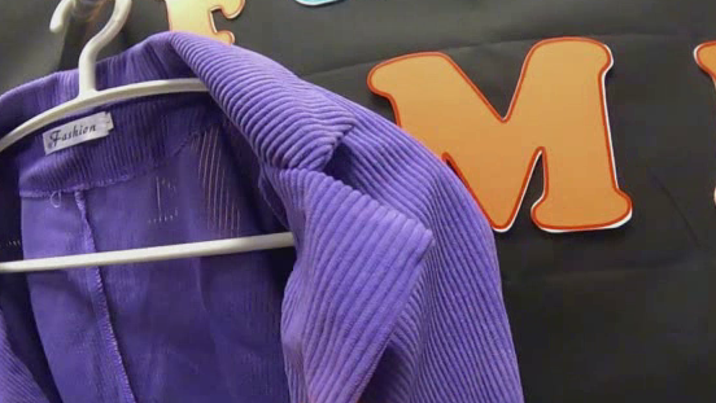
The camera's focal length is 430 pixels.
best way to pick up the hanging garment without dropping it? Lift it by the hanger's hook.
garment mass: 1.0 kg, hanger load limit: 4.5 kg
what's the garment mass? The garment mass is 1.0 kg.
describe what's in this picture A purple ribbed jacket hangs on a white plastic hanger in front of a black backdrop with orange cutout letters.
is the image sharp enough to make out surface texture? Yes, though slightly soft.
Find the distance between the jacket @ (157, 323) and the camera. 20.6cm.
